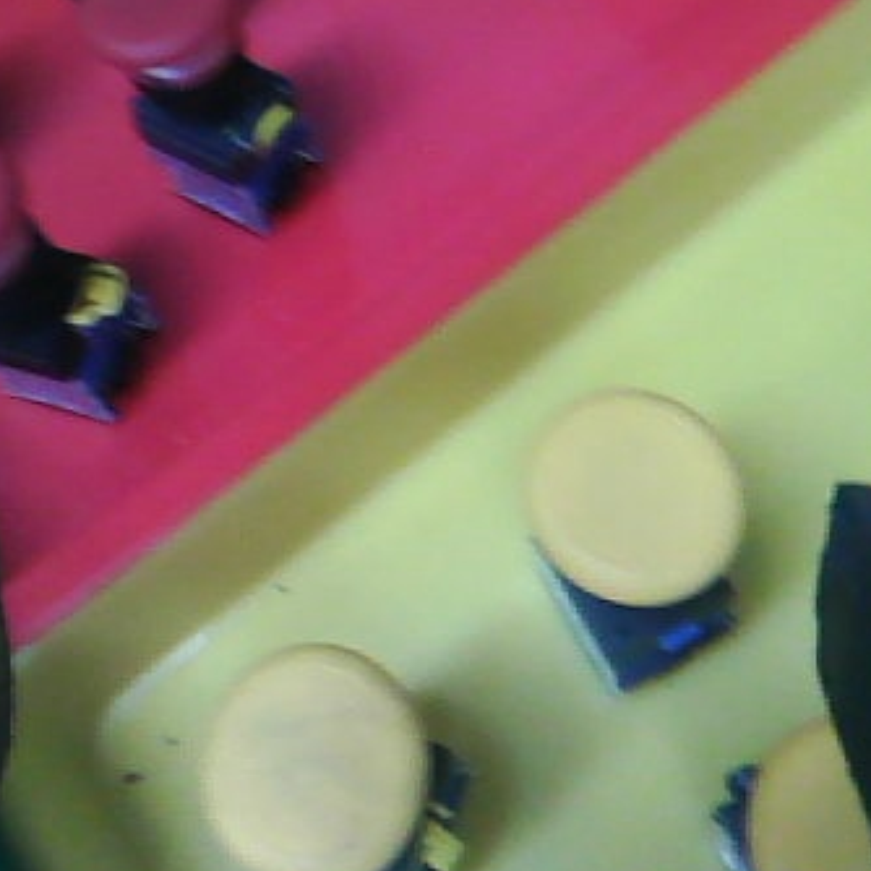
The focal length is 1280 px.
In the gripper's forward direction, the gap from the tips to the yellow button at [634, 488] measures 3.8 in.
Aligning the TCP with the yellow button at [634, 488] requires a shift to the right.
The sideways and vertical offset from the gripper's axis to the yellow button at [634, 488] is 1.5 in to the right and 1.8 in down.
